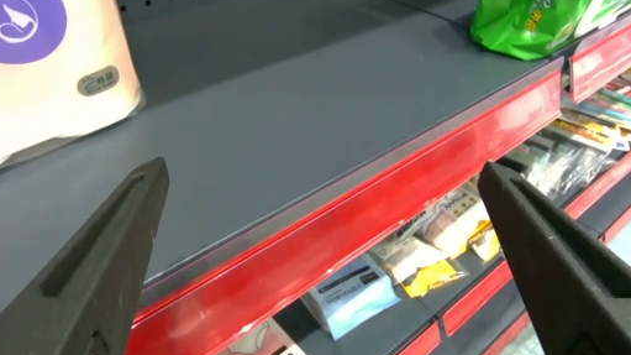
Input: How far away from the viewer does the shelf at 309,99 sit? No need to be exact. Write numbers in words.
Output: thirty centimetres
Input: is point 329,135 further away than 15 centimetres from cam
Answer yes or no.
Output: yes
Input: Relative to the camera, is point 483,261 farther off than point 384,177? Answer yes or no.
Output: yes
